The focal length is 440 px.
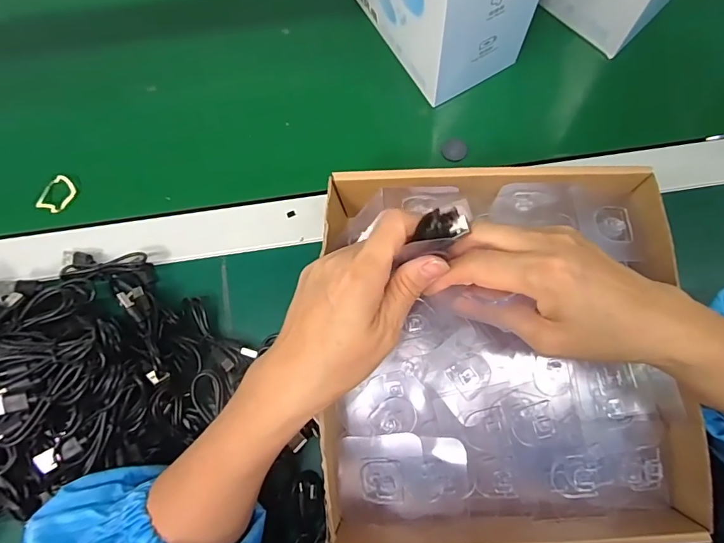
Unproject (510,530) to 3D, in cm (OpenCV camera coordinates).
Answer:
(9.4, 16.2, 26.7)

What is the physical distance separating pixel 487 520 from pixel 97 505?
239 mm

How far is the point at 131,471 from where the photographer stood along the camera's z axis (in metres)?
0.311

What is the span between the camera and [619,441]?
271 mm

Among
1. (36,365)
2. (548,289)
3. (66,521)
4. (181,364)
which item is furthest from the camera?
(181,364)

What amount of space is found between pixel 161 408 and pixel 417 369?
18.4cm

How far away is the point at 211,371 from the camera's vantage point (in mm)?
342

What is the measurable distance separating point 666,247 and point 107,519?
0.387 meters

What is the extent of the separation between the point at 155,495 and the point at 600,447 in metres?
0.278

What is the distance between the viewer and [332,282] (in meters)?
0.240

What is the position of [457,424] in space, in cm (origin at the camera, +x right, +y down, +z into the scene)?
(6.7, 10.4, 29.5)

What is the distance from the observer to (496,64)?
376mm

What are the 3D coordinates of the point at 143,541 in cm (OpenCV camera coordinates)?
(-11.9, 15.0, 26.0)

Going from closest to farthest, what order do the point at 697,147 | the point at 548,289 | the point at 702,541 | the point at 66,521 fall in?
1. the point at 548,289
2. the point at 702,541
3. the point at 66,521
4. the point at 697,147

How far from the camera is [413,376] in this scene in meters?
0.310

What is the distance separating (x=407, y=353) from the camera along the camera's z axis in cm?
31.7

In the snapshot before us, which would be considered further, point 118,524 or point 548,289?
point 118,524

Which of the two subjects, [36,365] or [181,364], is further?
[181,364]

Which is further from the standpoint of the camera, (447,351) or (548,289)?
(447,351)

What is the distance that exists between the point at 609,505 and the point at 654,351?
0.129 metres

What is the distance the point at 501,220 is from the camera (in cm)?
34.6

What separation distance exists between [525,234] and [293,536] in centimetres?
27.6

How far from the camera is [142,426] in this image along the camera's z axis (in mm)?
333
